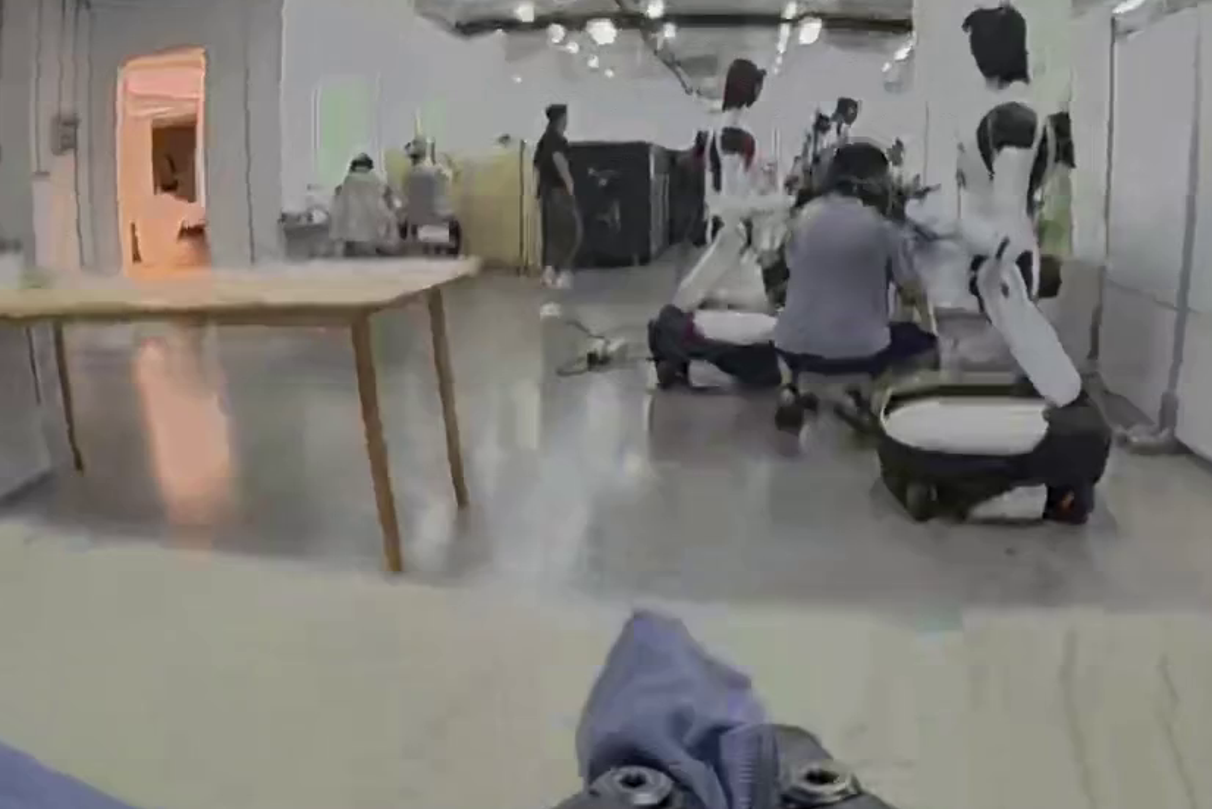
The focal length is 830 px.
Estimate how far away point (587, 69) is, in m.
7.69
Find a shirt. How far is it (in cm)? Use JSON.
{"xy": [850, 262], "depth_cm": 296.2}
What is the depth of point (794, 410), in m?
3.32
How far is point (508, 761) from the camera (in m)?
0.72
